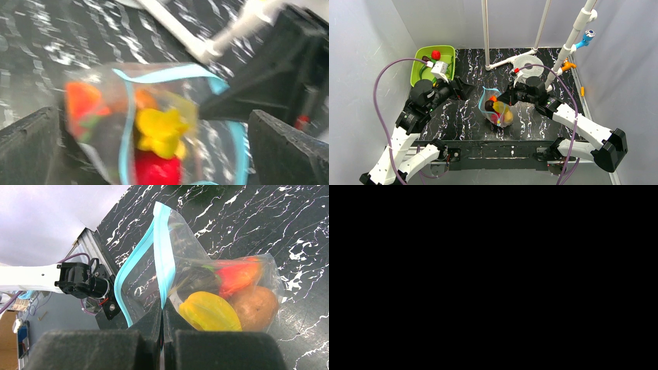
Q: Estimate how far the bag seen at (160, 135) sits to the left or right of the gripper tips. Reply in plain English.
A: It comes to 6 millimetres to the right.
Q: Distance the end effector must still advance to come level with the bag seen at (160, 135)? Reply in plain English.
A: 114 millimetres forward.
